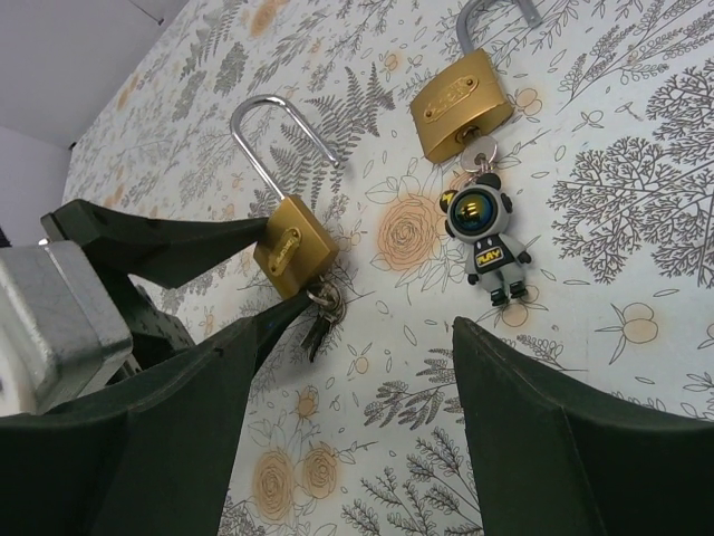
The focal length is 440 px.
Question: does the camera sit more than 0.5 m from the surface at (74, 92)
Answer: yep

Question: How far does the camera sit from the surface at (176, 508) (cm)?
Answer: Roughly 8.6 cm from the viewpoint.

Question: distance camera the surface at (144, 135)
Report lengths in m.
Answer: Depth: 0.578 m.

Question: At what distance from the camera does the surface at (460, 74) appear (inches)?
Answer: Its depth is about 8.7 in.

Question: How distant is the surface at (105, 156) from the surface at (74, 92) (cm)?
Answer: Approximately 17.7 cm.

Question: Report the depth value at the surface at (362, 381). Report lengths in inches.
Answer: About 9.4 in.

